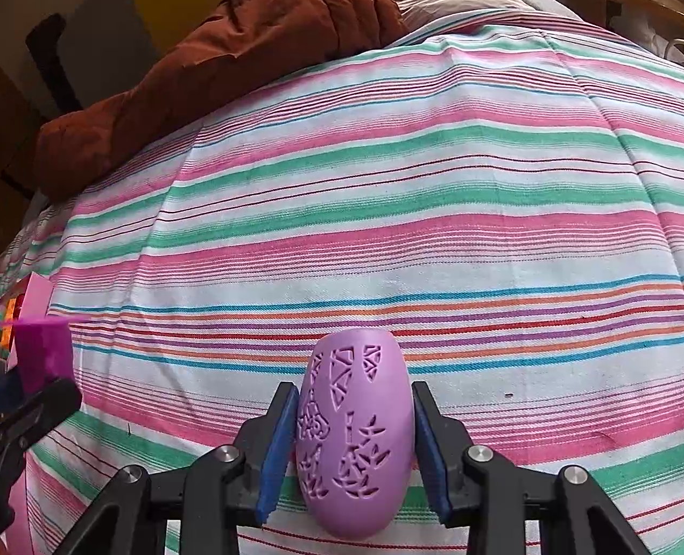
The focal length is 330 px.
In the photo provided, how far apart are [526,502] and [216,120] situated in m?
0.335

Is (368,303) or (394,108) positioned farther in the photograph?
(394,108)

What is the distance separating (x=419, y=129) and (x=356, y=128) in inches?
1.66

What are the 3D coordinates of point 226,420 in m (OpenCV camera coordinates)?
(-0.054, 0.065, 0.136)

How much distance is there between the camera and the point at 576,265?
0.398 ft

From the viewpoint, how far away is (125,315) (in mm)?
186

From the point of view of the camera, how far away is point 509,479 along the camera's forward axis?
6.0cm

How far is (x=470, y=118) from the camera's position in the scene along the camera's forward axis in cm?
17.4

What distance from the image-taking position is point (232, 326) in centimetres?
15.9

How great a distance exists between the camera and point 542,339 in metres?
0.113

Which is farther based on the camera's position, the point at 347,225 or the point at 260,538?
the point at 347,225

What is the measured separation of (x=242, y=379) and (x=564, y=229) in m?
0.168

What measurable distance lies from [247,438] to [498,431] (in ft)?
0.288

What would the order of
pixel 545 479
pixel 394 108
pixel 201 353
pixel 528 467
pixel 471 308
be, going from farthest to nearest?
pixel 394 108 > pixel 201 353 > pixel 471 308 > pixel 528 467 > pixel 545 479

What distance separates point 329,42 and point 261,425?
31.4 centimetres

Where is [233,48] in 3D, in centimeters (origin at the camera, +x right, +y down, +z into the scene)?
(-10.4, -22.1, 24.9)

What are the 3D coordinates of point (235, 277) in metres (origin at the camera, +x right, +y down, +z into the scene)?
(-0.058, -0.001, 0.174)

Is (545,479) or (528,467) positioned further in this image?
(528,467)

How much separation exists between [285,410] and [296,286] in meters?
0.071

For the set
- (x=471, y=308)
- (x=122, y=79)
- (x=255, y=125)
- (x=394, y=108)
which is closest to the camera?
(x=471, y=308)

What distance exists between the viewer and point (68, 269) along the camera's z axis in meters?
0.237

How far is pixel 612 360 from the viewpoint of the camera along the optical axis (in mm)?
97

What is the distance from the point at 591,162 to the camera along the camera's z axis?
0.462 ft
